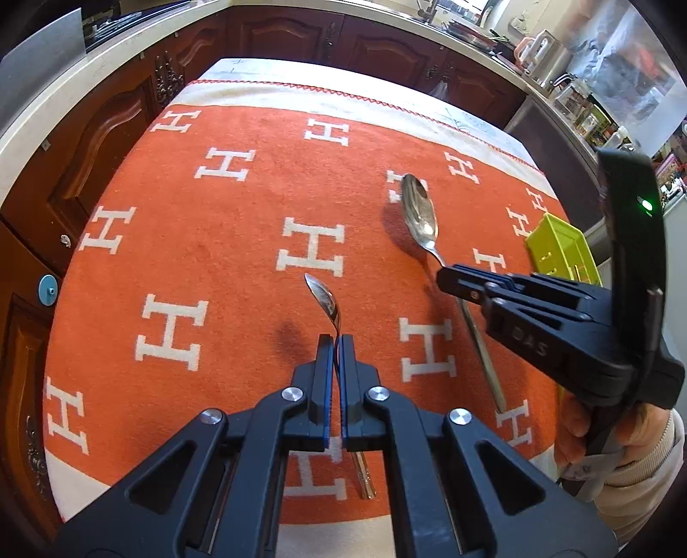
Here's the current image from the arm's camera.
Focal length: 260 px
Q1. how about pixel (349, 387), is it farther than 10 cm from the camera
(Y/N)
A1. N.

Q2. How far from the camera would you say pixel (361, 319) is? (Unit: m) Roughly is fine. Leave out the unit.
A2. 0.19

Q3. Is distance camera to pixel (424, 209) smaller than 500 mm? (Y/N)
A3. Y.

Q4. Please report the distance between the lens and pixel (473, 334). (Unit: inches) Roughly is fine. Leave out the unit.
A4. 8

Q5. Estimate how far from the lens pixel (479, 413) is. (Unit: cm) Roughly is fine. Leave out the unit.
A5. 17

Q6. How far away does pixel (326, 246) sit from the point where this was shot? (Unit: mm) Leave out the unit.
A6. 205

